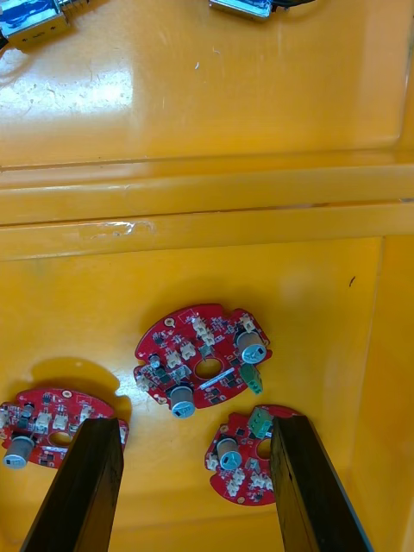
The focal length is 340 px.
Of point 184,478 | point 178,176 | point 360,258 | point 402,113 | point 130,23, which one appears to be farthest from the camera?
point 184,478

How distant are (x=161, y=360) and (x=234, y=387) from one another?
0.202 ft

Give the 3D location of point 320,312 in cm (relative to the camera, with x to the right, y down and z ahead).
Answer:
(8.5, 3.1, 23.6)

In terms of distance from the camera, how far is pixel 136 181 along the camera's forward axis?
0.137m

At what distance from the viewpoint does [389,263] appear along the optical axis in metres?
0.220

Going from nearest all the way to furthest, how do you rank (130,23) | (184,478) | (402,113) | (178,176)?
(178,176)
(130,23)
(402,113)
(184,478)

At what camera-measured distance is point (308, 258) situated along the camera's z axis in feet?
0.726

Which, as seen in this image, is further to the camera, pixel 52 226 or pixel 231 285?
pixel 231 285

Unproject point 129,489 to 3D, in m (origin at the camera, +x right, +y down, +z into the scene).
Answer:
(-0.057, 0.184, 0.279)

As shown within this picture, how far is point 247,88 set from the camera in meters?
0.186

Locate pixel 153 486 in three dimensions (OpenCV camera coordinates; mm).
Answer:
(-37, 183, 280)

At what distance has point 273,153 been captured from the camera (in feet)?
0.650

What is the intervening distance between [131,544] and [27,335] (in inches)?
8.37

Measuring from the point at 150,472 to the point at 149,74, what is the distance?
28.6 cm

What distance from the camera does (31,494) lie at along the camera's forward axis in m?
0.273

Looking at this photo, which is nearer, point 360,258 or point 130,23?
point 130,23

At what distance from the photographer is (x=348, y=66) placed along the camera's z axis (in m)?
0.186

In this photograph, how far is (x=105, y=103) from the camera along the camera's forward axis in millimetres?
183

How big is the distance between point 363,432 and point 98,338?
0.716ft

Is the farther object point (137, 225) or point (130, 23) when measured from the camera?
point (130, 23)

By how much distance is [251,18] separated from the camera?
17.5 cm
